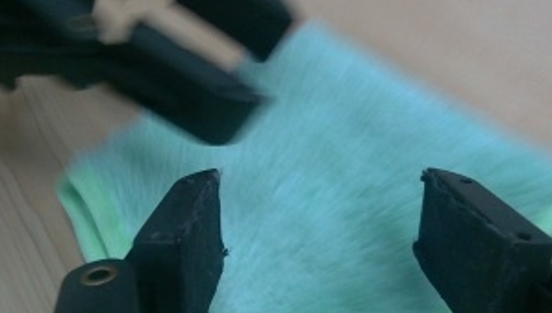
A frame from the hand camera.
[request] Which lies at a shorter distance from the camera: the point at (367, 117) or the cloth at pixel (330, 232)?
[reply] the cloth at pixel (330, 232)
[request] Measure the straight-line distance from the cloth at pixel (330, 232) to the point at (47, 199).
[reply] 11.8 centimeters
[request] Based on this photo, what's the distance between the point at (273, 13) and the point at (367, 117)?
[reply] 6.0 centimeters
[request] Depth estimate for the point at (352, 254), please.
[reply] 12.1 centimeters
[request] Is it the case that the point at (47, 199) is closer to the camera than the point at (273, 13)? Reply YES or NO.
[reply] NO
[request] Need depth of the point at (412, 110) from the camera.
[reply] 17.2 centimeters
